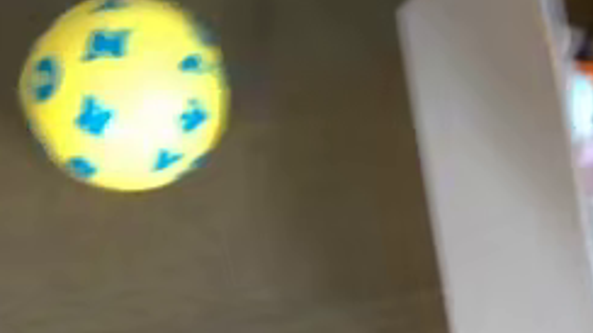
Query: Can I get the width of the yellow ball? Tell me briefly.
Result: 6.3 centimeters
Query: How far away does the yellow ball sit from the point where this was shot? Tell me briefly.
Result: I'd estimate 24.3 centimeters.
